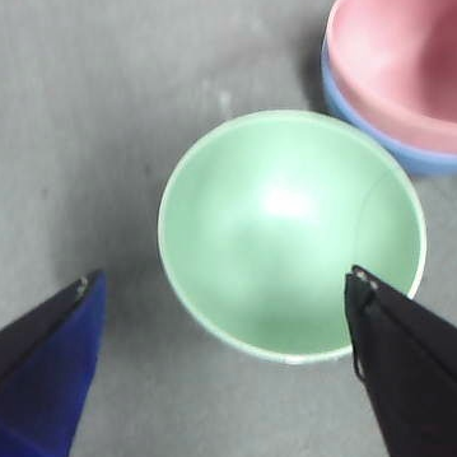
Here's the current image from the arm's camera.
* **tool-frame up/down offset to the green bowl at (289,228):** 4.0 inches down
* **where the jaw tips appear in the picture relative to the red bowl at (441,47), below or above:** below
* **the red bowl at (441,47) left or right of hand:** right
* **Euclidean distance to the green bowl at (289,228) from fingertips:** 10.2 inches
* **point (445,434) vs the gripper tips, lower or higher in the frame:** lower
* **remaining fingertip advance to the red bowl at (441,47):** 13.0 inches
